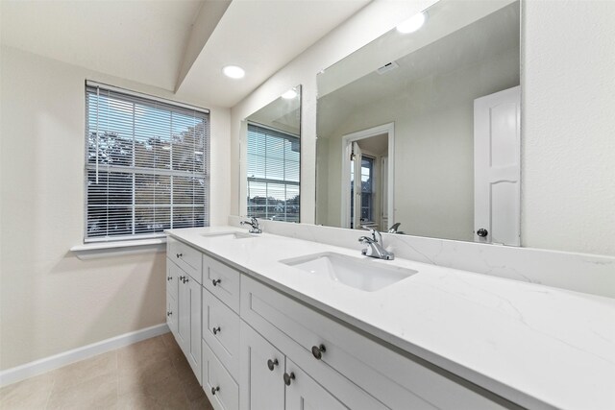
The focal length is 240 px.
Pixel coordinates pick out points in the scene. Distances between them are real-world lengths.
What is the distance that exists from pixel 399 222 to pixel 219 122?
6.85 ft

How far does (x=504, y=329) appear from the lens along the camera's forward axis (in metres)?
0.44

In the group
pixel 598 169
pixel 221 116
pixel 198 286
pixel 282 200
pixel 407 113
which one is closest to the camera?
pixel 598 169

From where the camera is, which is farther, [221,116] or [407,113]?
[221,116]

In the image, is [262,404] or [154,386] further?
[154,386]

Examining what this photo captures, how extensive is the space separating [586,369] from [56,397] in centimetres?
234

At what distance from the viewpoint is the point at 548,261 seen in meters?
0.70

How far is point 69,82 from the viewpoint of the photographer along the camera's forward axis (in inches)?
66.8

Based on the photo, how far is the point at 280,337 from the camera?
0.72 m

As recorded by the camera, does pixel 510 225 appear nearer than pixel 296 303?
No

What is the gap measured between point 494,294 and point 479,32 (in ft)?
3.07

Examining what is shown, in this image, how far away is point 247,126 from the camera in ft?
7.22

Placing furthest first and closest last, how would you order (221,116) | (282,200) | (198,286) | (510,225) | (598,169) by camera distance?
(221,116), (282,200), (198,286), (510,225), (598,169)

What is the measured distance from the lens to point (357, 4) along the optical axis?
3.94 feet

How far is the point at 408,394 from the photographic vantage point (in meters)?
0.43

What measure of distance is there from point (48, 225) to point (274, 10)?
2024mm

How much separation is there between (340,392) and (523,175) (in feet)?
2.81

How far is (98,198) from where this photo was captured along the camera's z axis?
1845 millimetres

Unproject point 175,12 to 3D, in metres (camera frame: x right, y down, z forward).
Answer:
(-0.90, -1.32, 1.61)

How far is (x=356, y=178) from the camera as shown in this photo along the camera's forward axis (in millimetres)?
1293

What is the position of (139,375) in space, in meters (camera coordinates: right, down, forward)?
(-1.12, 1.14, 1.58)

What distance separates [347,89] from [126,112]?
1.84 meters

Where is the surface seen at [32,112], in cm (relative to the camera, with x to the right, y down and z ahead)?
(-183, -61, 156)
